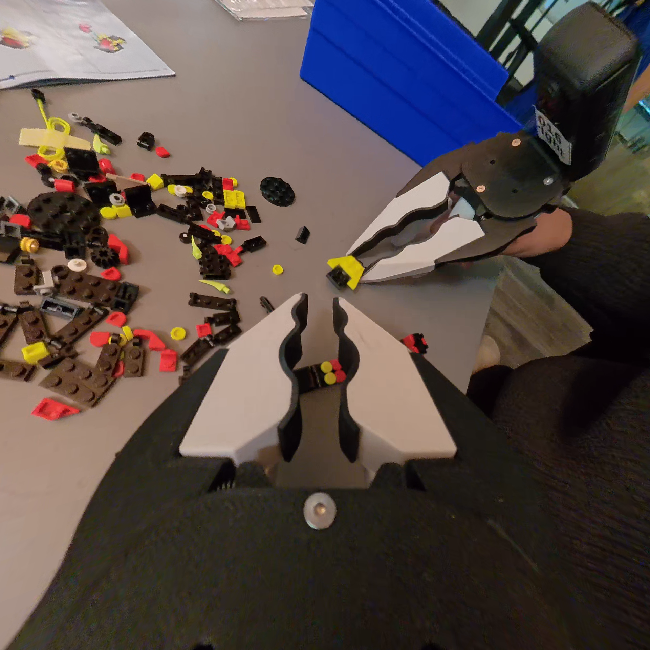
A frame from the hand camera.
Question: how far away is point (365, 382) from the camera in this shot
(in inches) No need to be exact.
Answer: 3

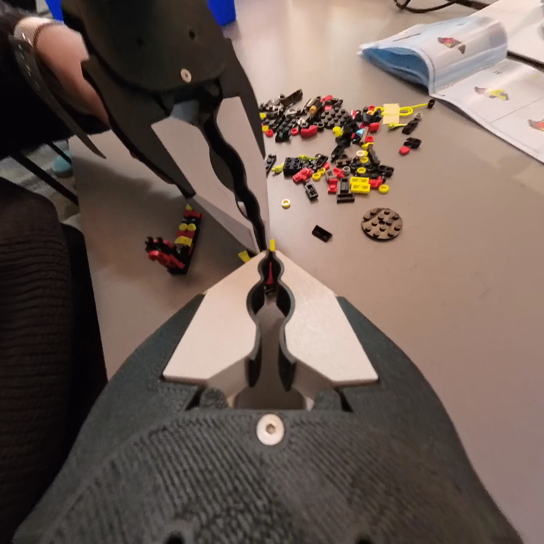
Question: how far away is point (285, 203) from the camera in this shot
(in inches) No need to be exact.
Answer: 9

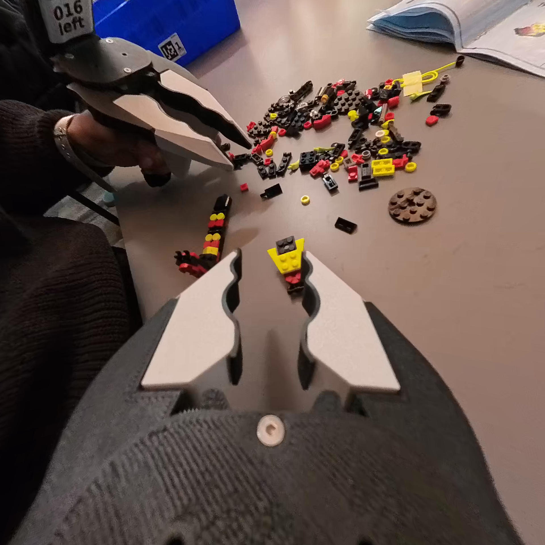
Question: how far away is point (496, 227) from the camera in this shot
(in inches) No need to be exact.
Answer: 6

